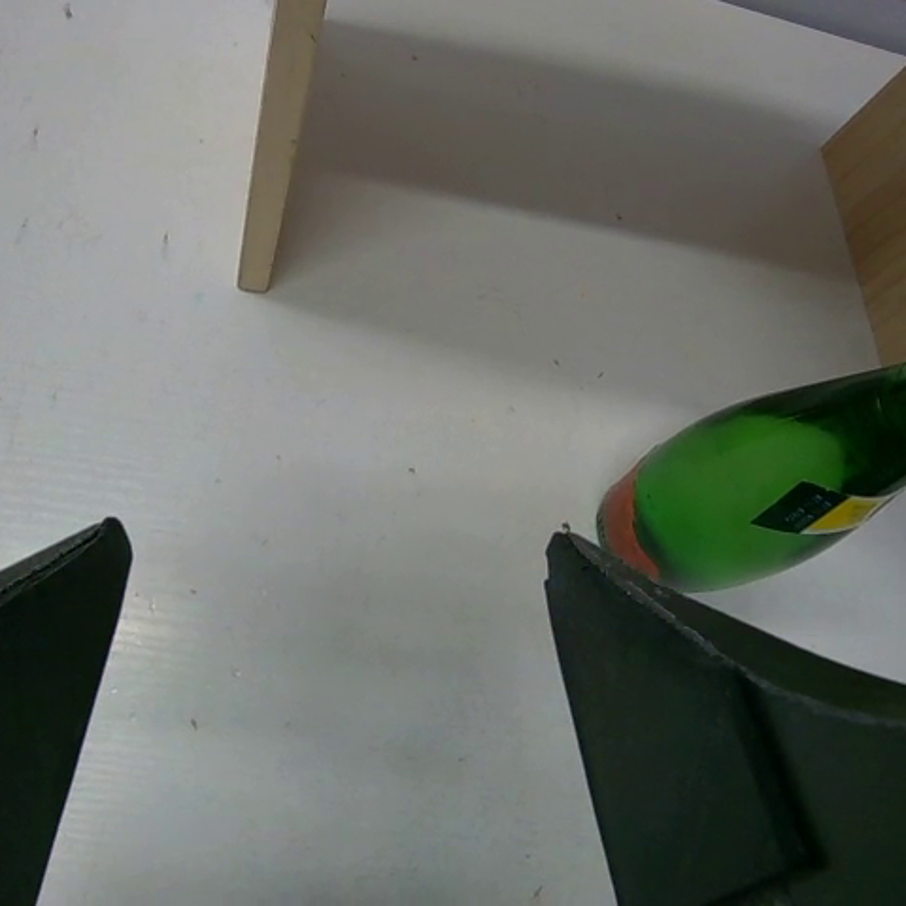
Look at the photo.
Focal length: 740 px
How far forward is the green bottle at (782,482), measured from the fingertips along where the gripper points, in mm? 73 mm
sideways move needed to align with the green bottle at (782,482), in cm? right by 14.8 cm
